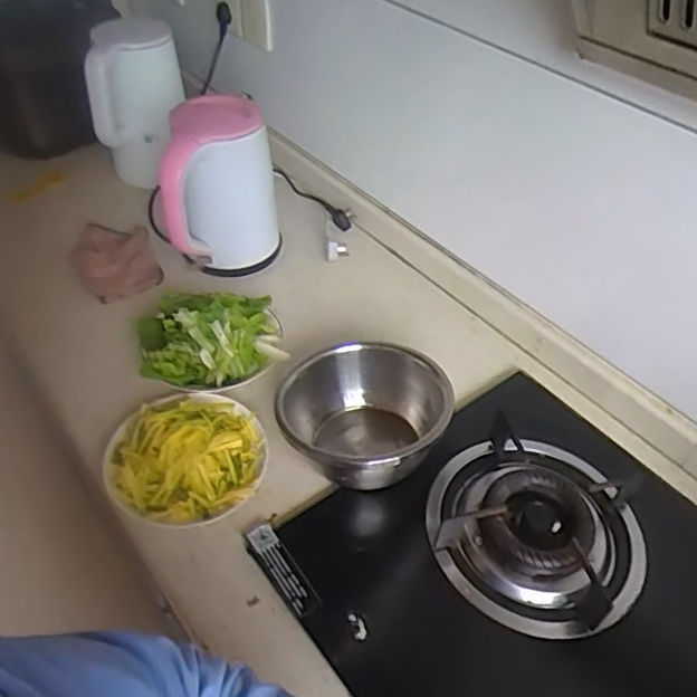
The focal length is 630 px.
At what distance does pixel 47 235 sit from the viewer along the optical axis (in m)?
1.367

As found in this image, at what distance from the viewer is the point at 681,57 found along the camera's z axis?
1.781ft

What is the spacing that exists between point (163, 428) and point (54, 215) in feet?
2.700

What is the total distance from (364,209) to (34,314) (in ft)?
2.926

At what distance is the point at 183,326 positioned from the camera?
0.790m

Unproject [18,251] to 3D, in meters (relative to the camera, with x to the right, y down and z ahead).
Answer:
(-0.758, -0.222, 1.444)

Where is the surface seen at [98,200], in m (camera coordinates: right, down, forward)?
(-0.495, -0.294, 1.247)

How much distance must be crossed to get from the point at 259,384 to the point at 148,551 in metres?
0.241

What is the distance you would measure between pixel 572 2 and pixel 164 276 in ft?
2.424

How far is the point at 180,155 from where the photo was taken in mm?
944

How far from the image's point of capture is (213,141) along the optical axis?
2.929 feet

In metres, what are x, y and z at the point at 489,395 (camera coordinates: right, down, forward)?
(0.193, 0.065, 0.859)

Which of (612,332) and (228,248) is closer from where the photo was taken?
(228,248)

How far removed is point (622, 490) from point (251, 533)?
40.6cm

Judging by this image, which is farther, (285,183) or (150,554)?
(285,183)

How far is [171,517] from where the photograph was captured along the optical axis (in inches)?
27.36

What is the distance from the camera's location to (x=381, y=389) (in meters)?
0.814

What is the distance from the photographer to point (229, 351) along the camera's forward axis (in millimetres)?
802

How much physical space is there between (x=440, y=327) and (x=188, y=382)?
1.295 ft

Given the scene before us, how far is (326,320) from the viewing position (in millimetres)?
998

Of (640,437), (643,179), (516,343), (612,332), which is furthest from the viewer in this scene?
(612,332)

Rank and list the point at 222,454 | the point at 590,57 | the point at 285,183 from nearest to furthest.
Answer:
the point at 590,57 → the point at 222,454 → the point at 285,183
